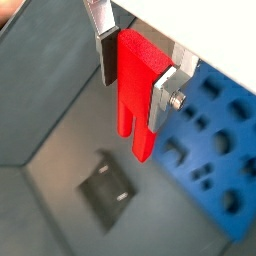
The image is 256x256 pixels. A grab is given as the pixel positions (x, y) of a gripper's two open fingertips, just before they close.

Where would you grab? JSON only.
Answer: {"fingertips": [[114, 178], [123, 167]]}

